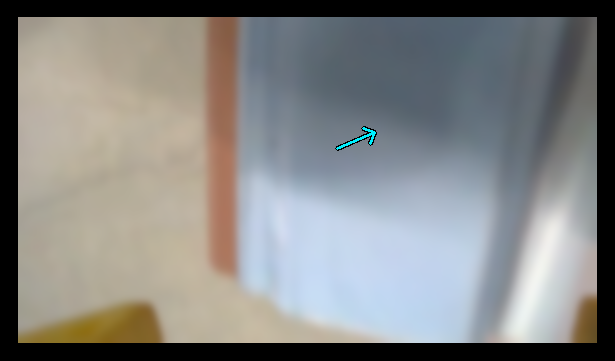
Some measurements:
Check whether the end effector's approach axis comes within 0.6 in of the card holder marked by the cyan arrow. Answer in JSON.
{"answer": false}
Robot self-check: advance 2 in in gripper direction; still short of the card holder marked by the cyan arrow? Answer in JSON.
{"answer": false}
